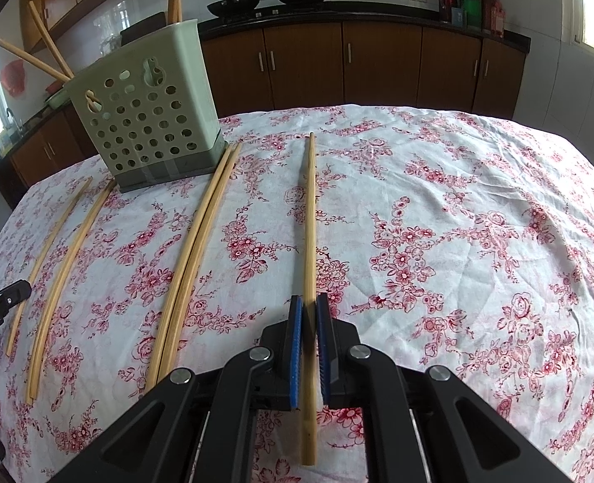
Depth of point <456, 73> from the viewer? It's roughly 38.7 in from the lens.
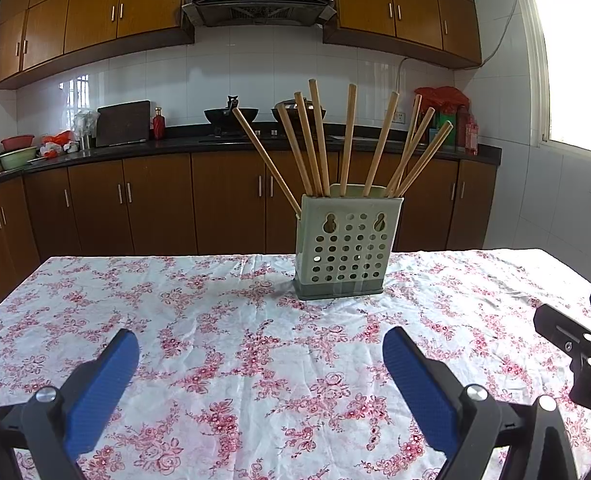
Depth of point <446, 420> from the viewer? It's roughly 2.5 in from the lens.
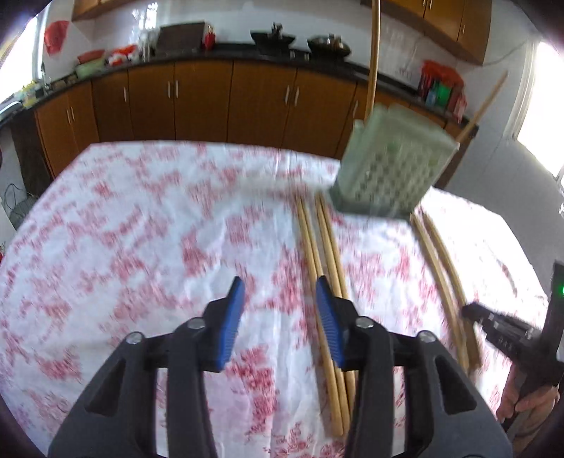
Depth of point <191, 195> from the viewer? It's roughly 9.7 in from the lens.
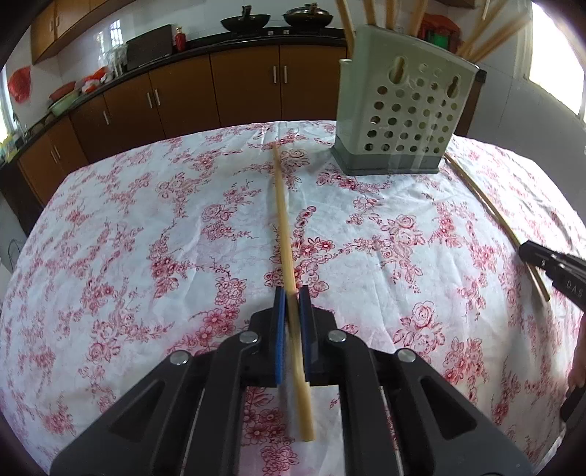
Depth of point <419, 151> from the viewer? It's roughly 7.7 in from the lens.
